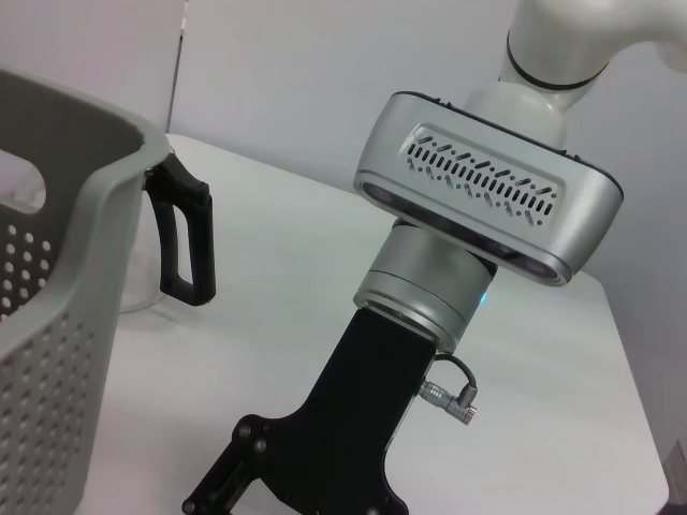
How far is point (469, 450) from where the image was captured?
1.491 ft

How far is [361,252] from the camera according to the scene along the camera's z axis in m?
0.694

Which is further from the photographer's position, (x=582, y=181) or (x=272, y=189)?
(x=272, y=189)

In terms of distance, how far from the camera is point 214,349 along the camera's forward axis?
479 mm

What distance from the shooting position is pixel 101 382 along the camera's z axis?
0.288 metres

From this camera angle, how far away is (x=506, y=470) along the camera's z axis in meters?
0.446

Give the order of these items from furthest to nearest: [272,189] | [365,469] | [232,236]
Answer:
[272,189] → [232,236] → [365,469]

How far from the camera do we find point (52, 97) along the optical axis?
11.28 inches

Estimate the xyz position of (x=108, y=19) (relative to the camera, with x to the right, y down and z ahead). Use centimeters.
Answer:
(-22.9, -24.4, 66.4)

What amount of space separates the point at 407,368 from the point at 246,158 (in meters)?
0.610

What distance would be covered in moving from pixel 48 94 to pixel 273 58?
56.7 centimetres

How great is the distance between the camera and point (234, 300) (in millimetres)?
544

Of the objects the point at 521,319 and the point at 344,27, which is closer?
the point at 521,319

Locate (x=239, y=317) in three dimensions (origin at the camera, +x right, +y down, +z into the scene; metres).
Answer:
(-0.078, 0.045, 0.526)

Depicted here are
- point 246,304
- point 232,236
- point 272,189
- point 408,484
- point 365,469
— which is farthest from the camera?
point 272,189

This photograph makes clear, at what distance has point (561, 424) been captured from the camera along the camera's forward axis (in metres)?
0.512

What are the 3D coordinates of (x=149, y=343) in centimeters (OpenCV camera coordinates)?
(-13.3, 5.8, 46.5)

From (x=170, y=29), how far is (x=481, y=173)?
63.4 cm

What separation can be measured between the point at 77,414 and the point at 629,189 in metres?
0.702

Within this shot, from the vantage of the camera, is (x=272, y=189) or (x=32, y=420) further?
(x=272, y=189)

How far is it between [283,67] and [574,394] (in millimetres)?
519

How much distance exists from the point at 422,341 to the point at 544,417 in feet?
0.860

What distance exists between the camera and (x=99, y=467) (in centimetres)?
35.9
